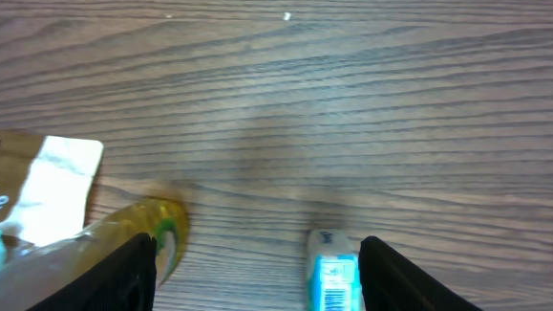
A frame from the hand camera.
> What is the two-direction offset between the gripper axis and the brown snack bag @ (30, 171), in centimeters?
The sideways and vertical offset from the gripper's axis to the brown snack bag @ (30, 171) is 17.0 cm to the left and 4.2 cm down.
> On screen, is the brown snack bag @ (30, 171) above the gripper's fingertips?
Yes.
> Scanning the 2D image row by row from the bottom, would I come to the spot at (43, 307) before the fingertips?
Yes.
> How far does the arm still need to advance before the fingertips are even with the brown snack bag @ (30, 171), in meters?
The brown snack bag @ (30, 171) is 0.117 m ahead.
